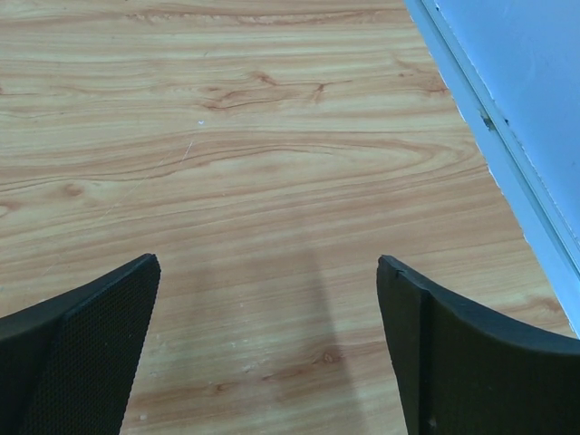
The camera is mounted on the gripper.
Operator: Distance from point (x=517, y=159) to the metal rail near (x=527, y=181)? Roughly is fine.
Robot: ~2 centimetres
Operator: 22 centimetres — is point (x=130, y=265) closer than that to the camera?
Robot: yep
Operator: From point (x=324, y=323), how far is point (x=238, y=48)? Roughly is fine.
Robot: ~20 centimetres
Operator: Check if the metal rail near (x=527, y=181) is closer to camera than point (x=324, y=323).
Robot: nope
